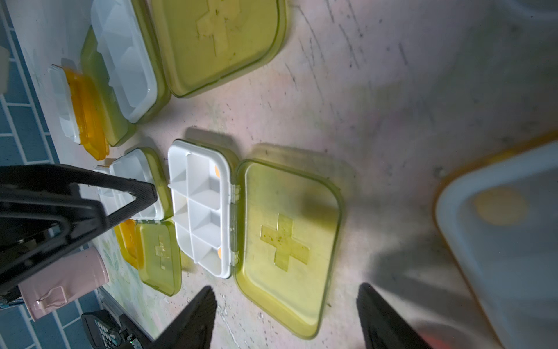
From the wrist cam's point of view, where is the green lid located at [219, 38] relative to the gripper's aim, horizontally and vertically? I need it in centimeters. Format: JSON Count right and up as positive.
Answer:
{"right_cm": -3.8, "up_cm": 10.6}
